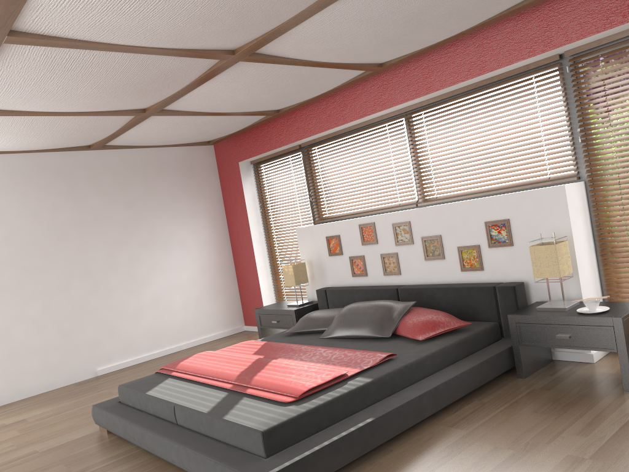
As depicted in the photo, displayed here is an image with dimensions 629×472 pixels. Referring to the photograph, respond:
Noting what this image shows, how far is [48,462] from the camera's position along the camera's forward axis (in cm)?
350

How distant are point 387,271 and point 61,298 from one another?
3.39m

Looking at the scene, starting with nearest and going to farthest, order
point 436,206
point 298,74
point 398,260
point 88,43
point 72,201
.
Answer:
point 88,43 → point 298,74 → point 436,206 → point 398,260 → point 72,201

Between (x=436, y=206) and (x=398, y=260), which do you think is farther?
(x=398, y=260)

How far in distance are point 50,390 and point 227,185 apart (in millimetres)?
3036

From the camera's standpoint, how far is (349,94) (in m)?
5.08

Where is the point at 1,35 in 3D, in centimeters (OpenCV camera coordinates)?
(-149, -96, 260)

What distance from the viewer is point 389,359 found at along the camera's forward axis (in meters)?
3.41

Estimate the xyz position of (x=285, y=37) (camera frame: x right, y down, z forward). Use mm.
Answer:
(-173, -1206, 3306)

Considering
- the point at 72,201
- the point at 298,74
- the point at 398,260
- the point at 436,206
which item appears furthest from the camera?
the point at 72,201

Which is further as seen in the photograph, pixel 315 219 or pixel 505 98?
pixel 315 219

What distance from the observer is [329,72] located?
4237 millimetres

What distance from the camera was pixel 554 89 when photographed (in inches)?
154

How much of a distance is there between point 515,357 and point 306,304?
7.89 ft

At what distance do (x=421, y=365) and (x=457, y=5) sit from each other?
215 centimetres

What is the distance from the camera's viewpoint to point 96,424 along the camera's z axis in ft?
13.5

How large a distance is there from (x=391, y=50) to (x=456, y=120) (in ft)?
3.10

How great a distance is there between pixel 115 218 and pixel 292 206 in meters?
1.98

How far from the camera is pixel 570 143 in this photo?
12.5ft

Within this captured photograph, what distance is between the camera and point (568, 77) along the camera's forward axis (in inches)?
149

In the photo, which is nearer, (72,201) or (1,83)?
(1,83)

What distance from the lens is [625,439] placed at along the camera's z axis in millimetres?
2530

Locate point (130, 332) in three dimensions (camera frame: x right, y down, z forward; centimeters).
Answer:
(-206, 108, 609)
